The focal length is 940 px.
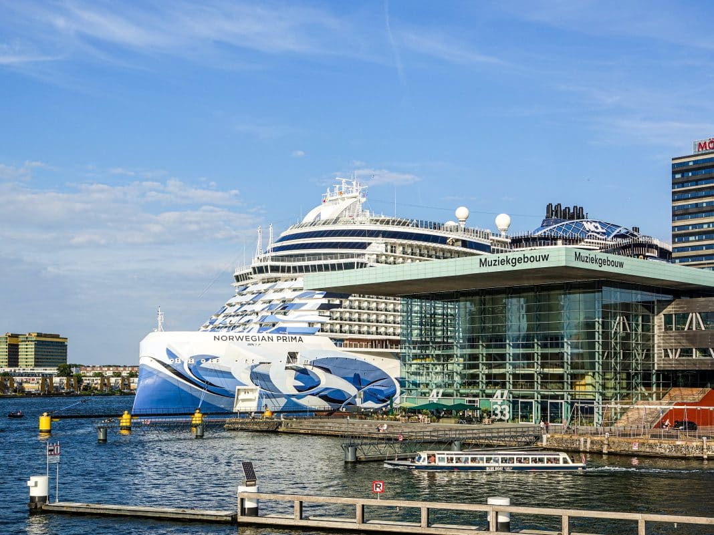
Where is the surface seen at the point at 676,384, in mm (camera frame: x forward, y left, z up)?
(77812, -26333, -9651)

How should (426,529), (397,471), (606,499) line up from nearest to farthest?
(426,529) < (606,499) < (397,471)

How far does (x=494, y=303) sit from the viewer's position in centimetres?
7931

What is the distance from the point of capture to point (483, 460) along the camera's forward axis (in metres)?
53.3

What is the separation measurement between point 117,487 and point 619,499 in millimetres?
24659

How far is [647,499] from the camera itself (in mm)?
42062

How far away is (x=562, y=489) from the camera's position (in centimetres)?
4594

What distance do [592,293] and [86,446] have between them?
3999cm

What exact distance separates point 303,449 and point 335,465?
28.0 ft

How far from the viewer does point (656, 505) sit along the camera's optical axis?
133 feet

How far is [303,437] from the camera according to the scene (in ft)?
247

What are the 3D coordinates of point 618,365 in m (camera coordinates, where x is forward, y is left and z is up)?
(74.00, -20.48, -7.66)

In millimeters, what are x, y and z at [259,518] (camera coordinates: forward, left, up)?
(34969, 3631, -9318)

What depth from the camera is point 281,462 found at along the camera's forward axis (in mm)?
57094

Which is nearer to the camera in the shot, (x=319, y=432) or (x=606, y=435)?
(x=606, y=435)

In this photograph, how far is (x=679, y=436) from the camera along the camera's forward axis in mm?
60562

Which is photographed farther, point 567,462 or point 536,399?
point 536,399

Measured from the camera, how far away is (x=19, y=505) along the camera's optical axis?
4162 cm

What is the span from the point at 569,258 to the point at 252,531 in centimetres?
3889

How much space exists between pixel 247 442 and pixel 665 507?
1470 inches

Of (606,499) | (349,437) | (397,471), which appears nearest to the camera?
(606,499)

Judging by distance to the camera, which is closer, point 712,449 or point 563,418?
point 712,449

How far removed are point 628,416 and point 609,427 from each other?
230 inches
